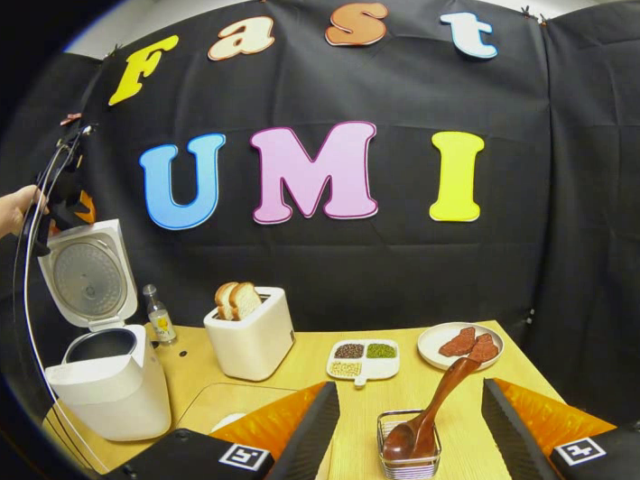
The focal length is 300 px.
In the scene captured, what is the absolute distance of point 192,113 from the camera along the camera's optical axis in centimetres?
77.6

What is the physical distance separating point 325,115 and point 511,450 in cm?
84.8

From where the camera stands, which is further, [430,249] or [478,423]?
[430,249]

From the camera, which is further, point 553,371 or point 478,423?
point 553,371

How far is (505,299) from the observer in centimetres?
79.3

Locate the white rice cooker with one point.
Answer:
(109, 394)

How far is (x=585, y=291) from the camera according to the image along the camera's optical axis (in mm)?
583

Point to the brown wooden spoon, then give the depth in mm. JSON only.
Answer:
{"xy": [445, 385], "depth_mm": 279}

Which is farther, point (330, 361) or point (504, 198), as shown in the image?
point (504, 198)

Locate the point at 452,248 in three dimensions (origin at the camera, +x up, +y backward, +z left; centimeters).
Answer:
(-2.6, -78.0, -38.4)

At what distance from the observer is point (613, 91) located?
0.423m

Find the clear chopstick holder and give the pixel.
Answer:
(410, 466)

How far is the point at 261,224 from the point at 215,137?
1.091ft

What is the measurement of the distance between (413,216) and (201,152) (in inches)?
26.31

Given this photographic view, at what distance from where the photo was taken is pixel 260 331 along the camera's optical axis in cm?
55.0

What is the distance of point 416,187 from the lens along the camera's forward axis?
76.4 cm

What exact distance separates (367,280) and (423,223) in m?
0.244

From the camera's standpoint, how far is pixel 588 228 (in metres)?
0.587

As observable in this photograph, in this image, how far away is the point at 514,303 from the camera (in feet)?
2.608

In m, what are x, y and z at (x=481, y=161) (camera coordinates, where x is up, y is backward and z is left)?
(0.280, -0.738, -0.463)
